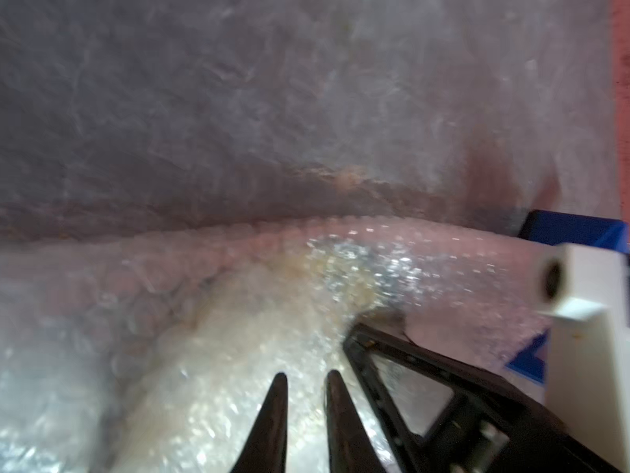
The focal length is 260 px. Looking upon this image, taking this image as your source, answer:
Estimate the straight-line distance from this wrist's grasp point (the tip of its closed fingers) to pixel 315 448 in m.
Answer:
0.10

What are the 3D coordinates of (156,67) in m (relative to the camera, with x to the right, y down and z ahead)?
(-0.051, -0.051, 0.084)

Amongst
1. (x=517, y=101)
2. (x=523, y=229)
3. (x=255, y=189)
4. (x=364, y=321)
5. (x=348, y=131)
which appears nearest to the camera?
(x=255, y=189)

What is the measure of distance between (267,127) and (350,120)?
4.5 centimetres

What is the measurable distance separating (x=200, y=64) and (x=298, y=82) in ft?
0.13

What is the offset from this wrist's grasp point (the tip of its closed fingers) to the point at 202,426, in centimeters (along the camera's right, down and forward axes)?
(-4.7, 2.8, 1.9)

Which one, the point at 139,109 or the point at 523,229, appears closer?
the point at 139,109

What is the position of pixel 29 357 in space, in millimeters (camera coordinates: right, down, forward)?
(-87, 35, 78)

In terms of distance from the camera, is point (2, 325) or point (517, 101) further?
point (517, 101)

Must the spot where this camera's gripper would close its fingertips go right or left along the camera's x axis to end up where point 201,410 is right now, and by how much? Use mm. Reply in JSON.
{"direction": "left", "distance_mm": 47}

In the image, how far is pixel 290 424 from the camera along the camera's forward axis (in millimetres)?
146

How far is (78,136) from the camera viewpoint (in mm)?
77

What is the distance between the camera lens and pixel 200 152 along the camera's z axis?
0.316 feet

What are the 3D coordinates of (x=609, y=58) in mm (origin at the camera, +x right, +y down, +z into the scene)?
(356, -201, 327)

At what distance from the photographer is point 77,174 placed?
7.9 centimetres

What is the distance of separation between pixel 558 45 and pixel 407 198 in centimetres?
22.8

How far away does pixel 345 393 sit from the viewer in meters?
0.08

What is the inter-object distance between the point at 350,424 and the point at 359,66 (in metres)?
0.14

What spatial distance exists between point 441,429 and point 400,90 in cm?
16.6

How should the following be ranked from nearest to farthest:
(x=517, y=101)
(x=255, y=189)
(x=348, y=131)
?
1. (x=255, y=189)
2. (x=348, y=131)
3. (x=517, y=101)

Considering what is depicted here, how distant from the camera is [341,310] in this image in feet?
0.49

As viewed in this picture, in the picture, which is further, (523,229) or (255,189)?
(523,229)

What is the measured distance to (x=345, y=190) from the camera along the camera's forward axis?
139mm

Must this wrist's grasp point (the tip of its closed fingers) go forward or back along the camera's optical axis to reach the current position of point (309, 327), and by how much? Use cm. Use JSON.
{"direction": "forward", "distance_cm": 4.2}

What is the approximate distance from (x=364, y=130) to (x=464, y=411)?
0.14 meters

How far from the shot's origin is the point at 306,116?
117mm

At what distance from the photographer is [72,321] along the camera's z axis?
0.08 metres
